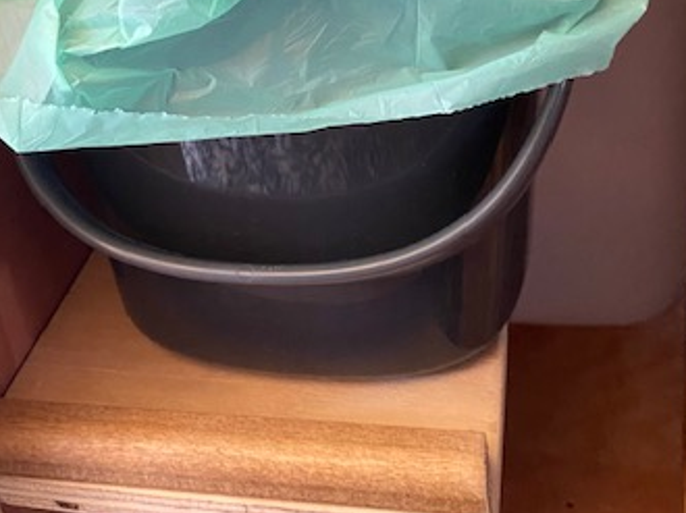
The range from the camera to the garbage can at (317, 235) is 68.3 centimetres.
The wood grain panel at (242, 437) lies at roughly 70.5 centimetres from the camera.
